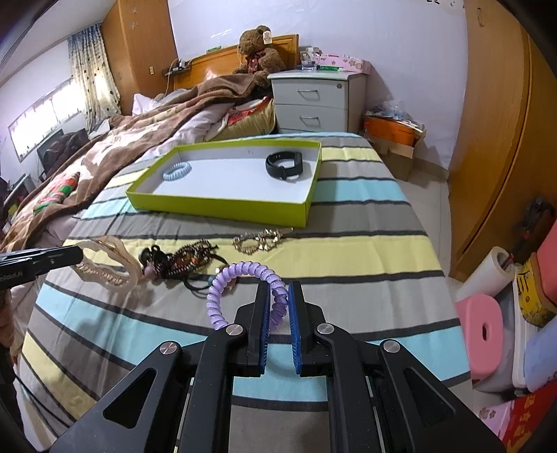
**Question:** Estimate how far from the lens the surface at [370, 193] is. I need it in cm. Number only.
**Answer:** 24.9

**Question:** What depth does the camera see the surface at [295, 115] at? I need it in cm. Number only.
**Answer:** 95.5

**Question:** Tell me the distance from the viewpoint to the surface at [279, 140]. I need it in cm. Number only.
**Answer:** 31.0

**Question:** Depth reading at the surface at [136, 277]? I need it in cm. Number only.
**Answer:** 17.9

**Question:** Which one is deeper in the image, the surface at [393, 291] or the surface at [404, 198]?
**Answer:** surface at [404, 198]

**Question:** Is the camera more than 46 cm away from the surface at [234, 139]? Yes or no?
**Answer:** yes

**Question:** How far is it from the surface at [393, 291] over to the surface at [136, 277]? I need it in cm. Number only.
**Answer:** 24.2

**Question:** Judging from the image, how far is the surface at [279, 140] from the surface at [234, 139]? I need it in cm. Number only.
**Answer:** 68.2

